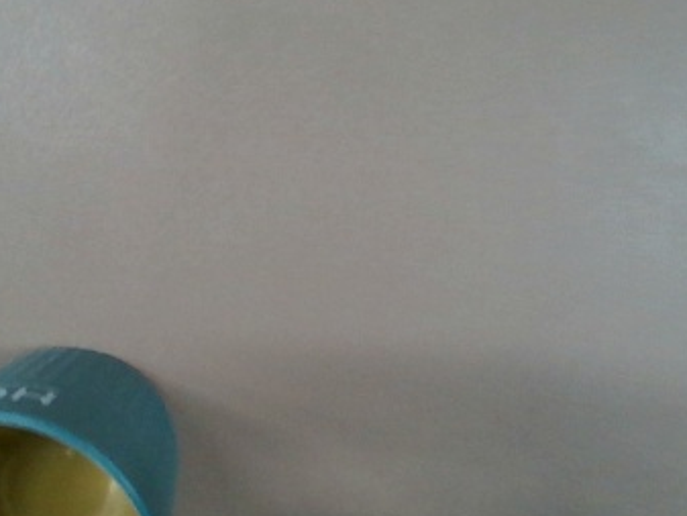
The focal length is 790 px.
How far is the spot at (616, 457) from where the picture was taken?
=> approx. 29.3 cm
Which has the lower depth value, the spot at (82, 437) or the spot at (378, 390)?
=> the spot at (82, 437)
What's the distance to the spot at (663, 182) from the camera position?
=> approx. 29.0 cm
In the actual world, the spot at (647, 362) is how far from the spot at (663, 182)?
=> approx. 6.3 cm
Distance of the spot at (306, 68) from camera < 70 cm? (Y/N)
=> Y
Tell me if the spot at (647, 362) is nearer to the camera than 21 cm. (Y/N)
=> N
